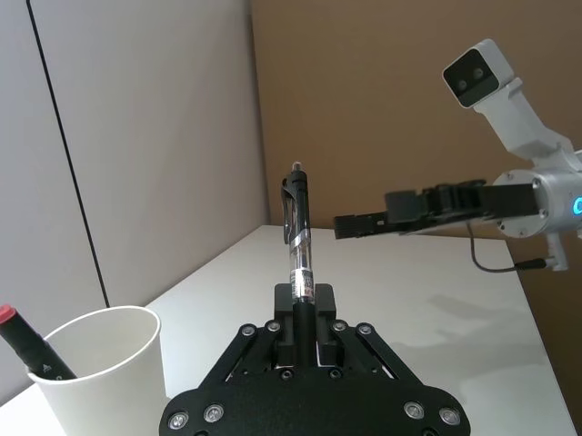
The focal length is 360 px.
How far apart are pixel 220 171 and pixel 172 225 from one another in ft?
0.537

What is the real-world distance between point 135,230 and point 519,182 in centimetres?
46.7

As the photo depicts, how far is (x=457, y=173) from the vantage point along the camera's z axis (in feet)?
2.174

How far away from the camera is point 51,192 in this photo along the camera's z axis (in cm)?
39.7

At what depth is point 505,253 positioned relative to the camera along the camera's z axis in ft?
2.106

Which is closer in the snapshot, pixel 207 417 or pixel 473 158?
pixel 207 417

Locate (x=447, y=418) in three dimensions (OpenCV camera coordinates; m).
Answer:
(0.044, 0.056, 0.099)

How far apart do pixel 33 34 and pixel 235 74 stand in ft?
1.292

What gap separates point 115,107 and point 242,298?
1.030 feet

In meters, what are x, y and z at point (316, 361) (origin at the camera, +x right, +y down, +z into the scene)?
(0.011, 0.058, 0.146)

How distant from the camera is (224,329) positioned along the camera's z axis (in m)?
0.456

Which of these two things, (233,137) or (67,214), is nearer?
(67,214)

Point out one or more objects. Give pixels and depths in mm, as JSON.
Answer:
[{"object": "pen", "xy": [299, 237], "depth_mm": 177}]

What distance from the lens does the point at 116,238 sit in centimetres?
48.3

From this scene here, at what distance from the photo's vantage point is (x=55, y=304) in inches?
16.09

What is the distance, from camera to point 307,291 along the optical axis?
163 mm

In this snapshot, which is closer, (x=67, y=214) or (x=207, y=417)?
(x=207, y=417)

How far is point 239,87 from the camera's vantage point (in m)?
0.735
